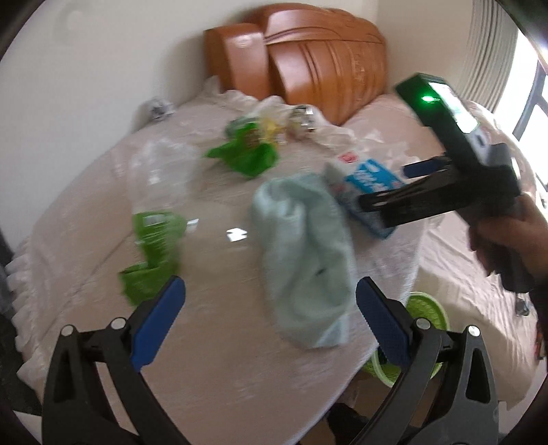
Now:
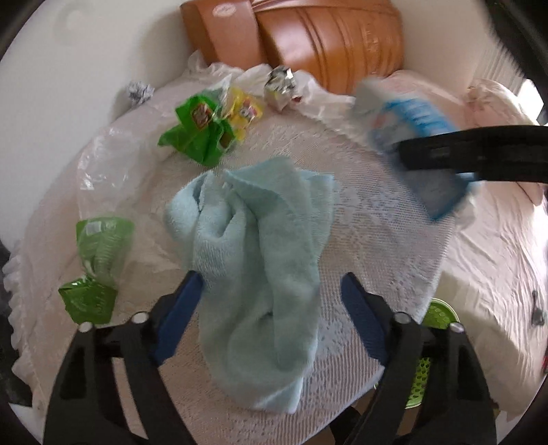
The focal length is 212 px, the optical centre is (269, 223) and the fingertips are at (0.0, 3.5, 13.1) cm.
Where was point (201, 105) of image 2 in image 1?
[254, 130]
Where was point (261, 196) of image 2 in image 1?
[310, 195]
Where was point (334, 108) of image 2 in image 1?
[339, 138]
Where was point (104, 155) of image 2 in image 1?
[159, 160]
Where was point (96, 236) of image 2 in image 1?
[157, 226]
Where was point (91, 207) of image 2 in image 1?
[146, 203]
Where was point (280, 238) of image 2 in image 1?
[326, 221]
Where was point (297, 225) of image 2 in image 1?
[336, 213]
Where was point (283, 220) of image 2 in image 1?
[327, 210]
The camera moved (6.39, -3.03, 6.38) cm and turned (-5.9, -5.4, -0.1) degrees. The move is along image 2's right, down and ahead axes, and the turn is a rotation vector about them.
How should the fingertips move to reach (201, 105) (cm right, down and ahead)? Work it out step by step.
In image 1: (254, 130)
Lens distortion: too large to triangulate
Depth ≈ 16.1 cm
Right of the camera ≈ -6.1 cm
Down from the camera ≈ -10.5 cm
Offset = (right, down, depth) - fingertips = (-6.1, -10.5, 16.1) - (0.0, 3.5, 13.1) = (-6.1, -14.0, 3.0) cm
Would closing now pinch that exact spot? no
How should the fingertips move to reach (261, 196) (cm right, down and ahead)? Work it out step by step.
In image 1: (310, 195)
Lens distortion: small
Corrected for the turn = (310, 195) rotated by (5.9, 5.4, 0.1) degrees = (332, 172)
Parallax in x = 332 - 261 = 71 px
Pixels from centre = 332 - 269 = 63 px
Depth = (focal length × move right - pixels from centre × move ahead) / parallax = (212 × 6.39 - 63 × 6.38) / 71 = (1354.68 - 401.94) / 71 = 952.74 / 71 = 13.4 cm
Right of the camera = (x - centre x) × depth / focal length = (261 - 269) × 13.4 / 212 = -0.5 cm
Down from the camera = (y - centre y) × depth / focal length = (196 - 223) × 13.4 / 212 = -1.7 cm
Offset = (right, down, depth) - fingertips = (-0.5, -1.7, 13.4) - (0.0, 3.5, 13.1) = (-0.5, -5.2, 0.3) cm
Would closing now pinch that exact spot? no
